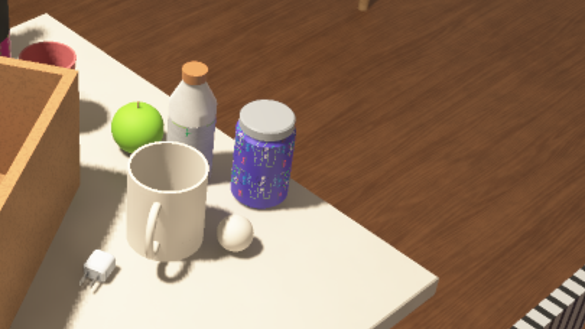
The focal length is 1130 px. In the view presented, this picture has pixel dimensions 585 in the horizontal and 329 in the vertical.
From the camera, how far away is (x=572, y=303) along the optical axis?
1130 mm

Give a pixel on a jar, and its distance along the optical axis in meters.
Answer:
[263, 153], 1.306 meters

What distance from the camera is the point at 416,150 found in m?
2.70

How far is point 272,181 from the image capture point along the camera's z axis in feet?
4.38

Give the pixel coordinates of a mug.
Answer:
[161,212]

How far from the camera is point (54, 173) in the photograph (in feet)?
4.06

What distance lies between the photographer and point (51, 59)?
4.654ft

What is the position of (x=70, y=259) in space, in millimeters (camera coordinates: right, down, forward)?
(-252, 108, 1264)

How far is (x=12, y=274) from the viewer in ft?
3.76

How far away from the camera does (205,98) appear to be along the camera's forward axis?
1315 mm

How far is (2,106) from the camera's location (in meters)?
1.29

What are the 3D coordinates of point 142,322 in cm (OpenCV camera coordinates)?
(-16.1, 17.0, 120.4)
